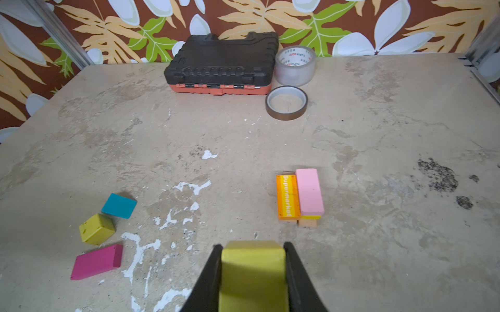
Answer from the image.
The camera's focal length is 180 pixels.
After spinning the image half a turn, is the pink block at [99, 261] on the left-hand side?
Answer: no
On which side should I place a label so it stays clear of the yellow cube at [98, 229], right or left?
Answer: right
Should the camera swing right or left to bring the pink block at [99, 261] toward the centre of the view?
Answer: left
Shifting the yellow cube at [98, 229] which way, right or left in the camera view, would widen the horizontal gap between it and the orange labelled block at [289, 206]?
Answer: left
